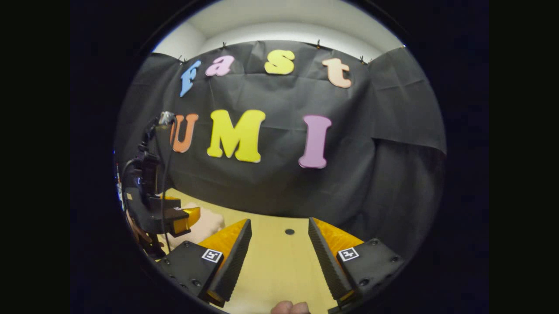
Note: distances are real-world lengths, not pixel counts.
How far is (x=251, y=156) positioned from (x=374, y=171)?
826 millimetres

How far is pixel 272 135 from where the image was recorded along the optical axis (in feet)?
2.617

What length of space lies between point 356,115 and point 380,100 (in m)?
0.275

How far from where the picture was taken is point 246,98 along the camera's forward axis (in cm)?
75.2

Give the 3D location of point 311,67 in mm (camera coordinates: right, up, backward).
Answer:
(214, 740, -674)

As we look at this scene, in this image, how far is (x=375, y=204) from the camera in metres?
0.781

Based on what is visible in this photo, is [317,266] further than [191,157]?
No

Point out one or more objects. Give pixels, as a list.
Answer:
- suitcase (203, 224)

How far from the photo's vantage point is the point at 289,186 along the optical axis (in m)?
0.871

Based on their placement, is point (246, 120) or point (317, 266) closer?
point (317, 266)

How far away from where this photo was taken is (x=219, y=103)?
30.73 inches

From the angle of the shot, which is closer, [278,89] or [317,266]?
[317,266]

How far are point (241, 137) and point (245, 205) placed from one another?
1.660 feet

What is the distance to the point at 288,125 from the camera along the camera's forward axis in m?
0.774

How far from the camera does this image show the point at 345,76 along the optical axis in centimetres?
68.6

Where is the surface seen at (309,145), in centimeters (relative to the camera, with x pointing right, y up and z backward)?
(18.1, 15.8, -78.9)

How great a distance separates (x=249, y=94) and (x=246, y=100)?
0.050 meters

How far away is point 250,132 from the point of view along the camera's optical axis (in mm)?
804
